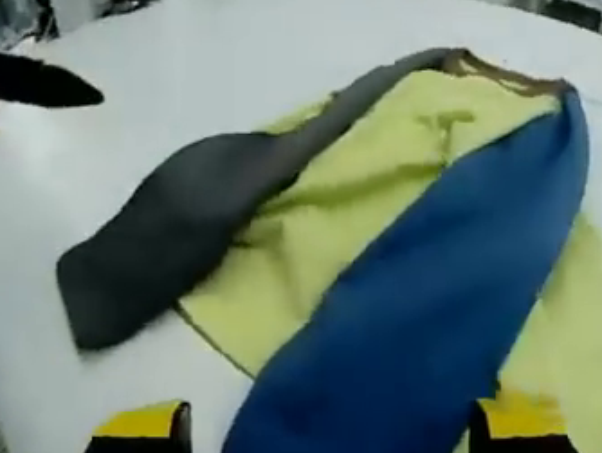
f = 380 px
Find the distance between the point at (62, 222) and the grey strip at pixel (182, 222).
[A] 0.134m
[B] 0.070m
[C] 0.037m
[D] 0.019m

[A]

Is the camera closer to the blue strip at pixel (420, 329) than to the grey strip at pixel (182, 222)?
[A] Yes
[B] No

[A]

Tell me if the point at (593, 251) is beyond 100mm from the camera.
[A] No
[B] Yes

[B]

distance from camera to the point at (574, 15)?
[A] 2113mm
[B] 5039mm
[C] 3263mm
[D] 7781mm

[A]

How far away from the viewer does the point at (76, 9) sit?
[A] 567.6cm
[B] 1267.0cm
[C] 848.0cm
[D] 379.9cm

[A]

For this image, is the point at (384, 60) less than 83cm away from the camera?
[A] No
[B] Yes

[B]

